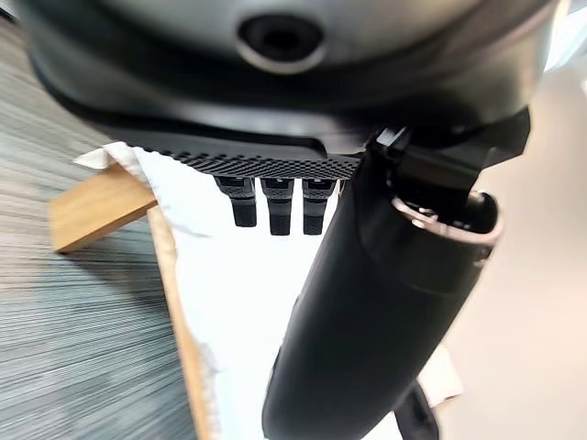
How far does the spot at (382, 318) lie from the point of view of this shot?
From the lens, the spot at (382, 318) is about 68 millimetres away.
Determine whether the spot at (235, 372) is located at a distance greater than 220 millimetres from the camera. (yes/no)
Yes
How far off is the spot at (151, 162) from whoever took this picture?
Looking through the camera, the spot at (151, 162) is about 556 millimetres away.
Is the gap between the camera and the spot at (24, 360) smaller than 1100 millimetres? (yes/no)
Yes
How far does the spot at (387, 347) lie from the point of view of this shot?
The spot at (387, 347) is at a depth of 71 millimetres.
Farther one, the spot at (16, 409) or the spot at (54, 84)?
Checking the spot at (16, 409) against the spot at (54, 84), the farther from the camera turns out to be the spot at (16, 409).
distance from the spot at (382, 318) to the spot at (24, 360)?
Measured point to point, the spot at (382, 318) and the spot at (24, 360) are 858 millimetres apart.
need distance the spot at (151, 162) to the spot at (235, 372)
The segment joining the spot at (151, 162) and the spot at (235, 372) has a length of 435 millimetres.
